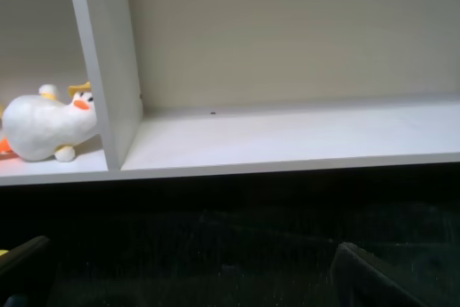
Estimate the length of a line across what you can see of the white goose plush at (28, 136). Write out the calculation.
Physical size ≈ 7.3 cm
Edges: (27, 96), (30, 160)
Apparent size = √((30 - 27)² + (160 - 96)²) = 64 px
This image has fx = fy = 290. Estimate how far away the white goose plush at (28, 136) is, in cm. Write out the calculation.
Distance from the camera = focal length · physical size / apparent size = 290 · 7.3 / 64 = 33.1 cm
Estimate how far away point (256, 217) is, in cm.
36.6
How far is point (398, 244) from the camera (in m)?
0.306
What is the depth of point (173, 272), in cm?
30.1
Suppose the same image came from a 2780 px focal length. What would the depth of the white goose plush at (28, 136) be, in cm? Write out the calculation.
Distance from the camera = focal length · physical size / apparent size = 2780 · 7.3 / 64 = 317.1 cm
